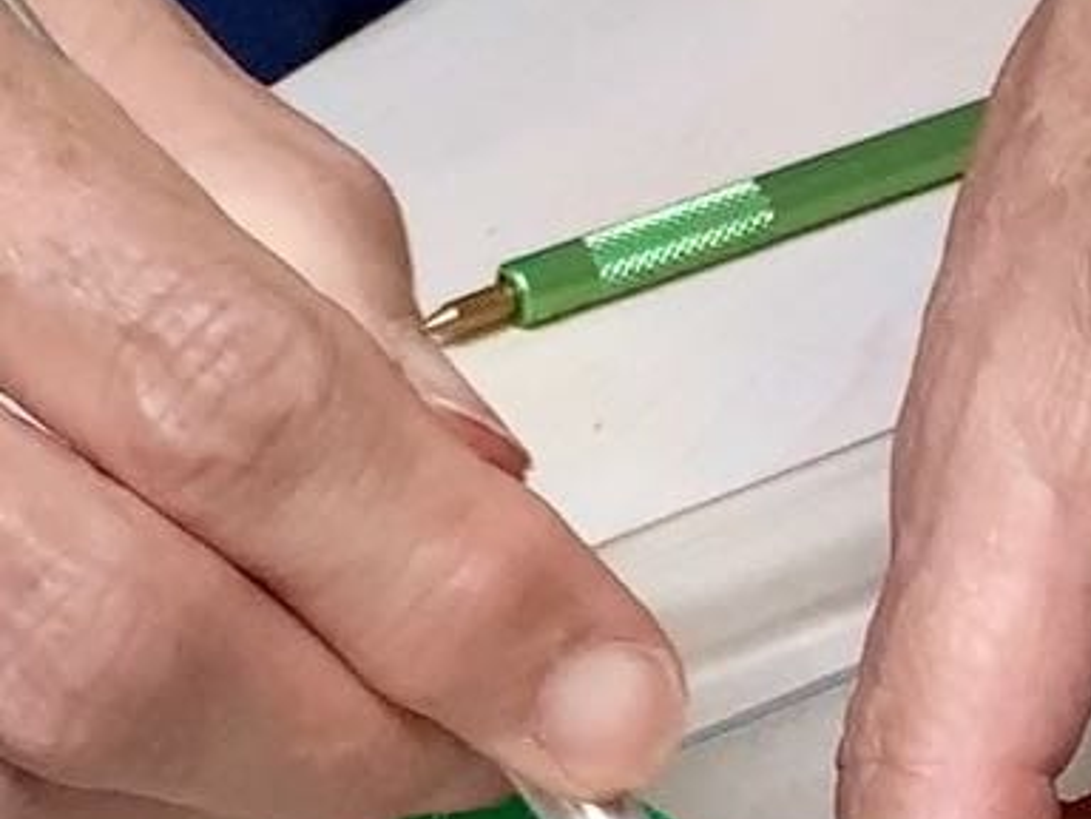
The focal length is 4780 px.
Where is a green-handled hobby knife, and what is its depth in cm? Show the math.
Position in the image: (717, 228)
Edges: (427, 325), (978, 126)
Span in pixels = √((978 - 427)² + (325 - 126)²) = 586 px
True span ≈ 7.7 cm
Depth = focal length · true span / span in pixels = 4780 · 7.7 / 586 = 62.8 cm
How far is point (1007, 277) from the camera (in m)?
0.52
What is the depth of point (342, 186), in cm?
49.2
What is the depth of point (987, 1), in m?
0.68
